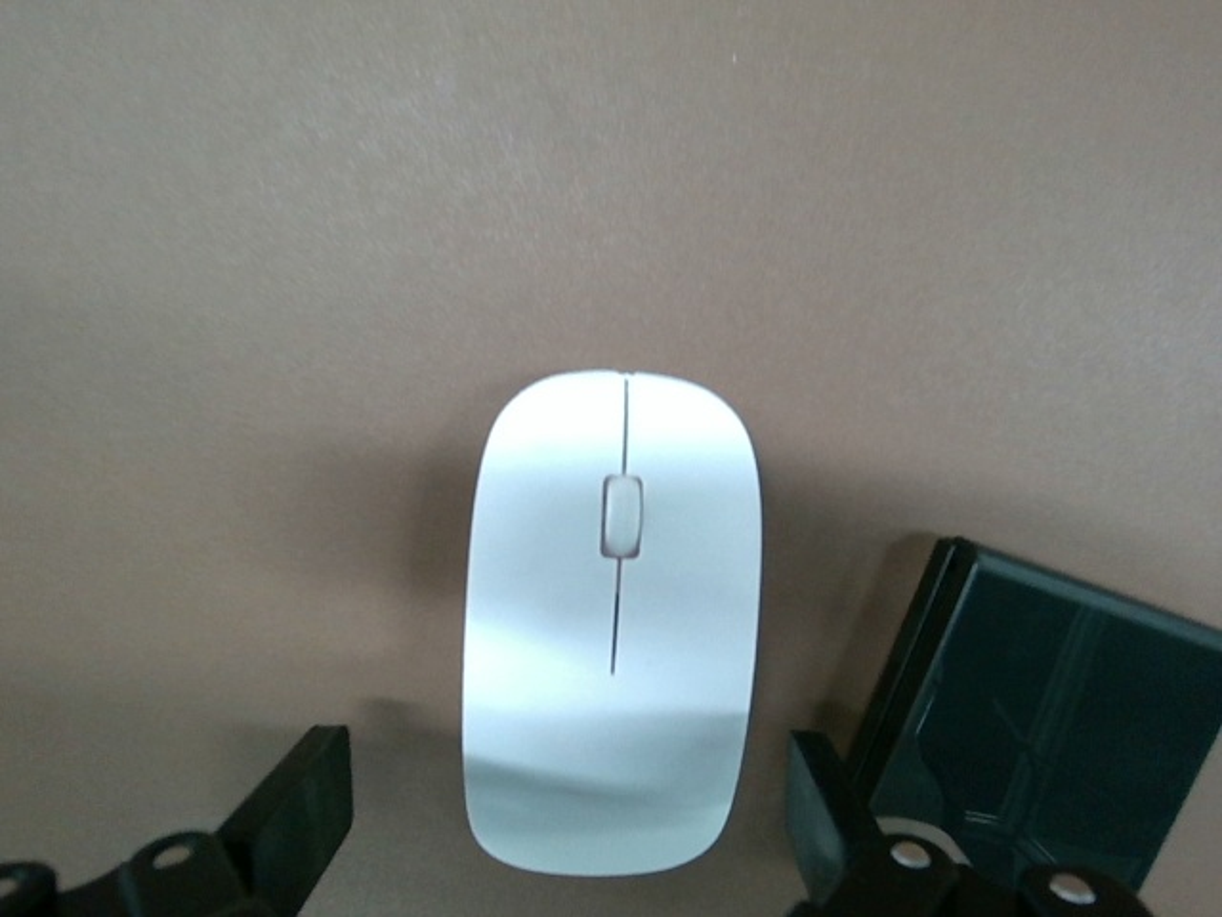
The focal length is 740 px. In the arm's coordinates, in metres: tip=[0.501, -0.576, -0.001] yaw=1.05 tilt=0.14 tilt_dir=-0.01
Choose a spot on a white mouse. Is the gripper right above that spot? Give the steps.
White mouse: at (611, 621)
Spot straight below the gripper: (570, 746)
Error right in the picture ≈ 0.009 m
Error up in the picture ≈ 0.036 m
Picture right, in the arm's axes = (cos(yaw), sin(yaw)) = (cos(1.05), sin(1.05)) = (0.498, 0.867)
Picture up, in the arm's axes = (-sin(yaw), cos(yaw)) = (-0.867, 0.498)
Move = error right × picture right + error up × picture up = 0.009 × (0.498, 0.867) + 0.036 × (-0.867, 0.498) = (-0.027, 0.026) m
Goal = tip + move = (0.501, -0.576) + (-0.027, 0.026) = (0.474, -0.550) m
Distance to move = √((-0.027)² + 0.026²) = 0.037 m
Lined up (within 0.02 m)? 0.037 ≥ 0.02, so no
